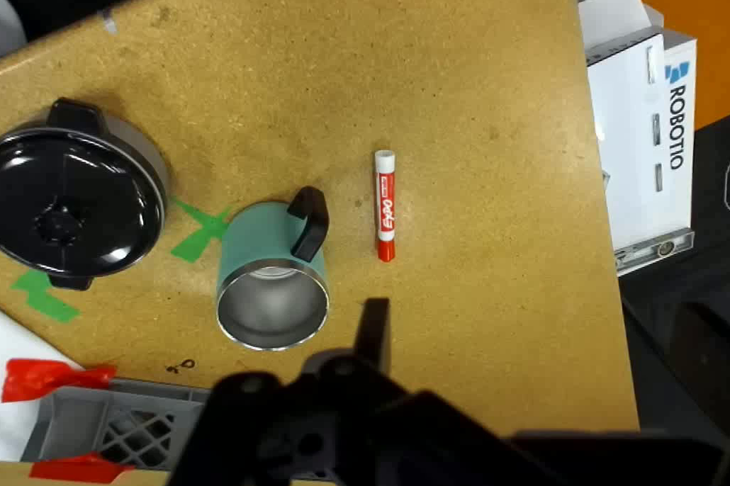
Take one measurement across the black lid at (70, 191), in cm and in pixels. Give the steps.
Actual size ≈ 12.1 cm
Edge pixels: (26, 122), (120, 270)
Size in pixels = sqrt((120 - 26)^2 + (270 - 122)^2) = 175 px
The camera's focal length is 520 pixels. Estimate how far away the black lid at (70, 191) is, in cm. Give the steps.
Depth = focal length * actual size / size in pixels = 520 * 12.1 / 175 = 36.0 cm
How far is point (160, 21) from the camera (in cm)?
39.2
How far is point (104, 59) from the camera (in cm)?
39.6
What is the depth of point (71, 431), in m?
0.538
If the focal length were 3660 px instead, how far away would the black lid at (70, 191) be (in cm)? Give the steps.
Depth = focal length * actual size / size in pixels = 3660 * 12.1 / 175 = 253.1 cm
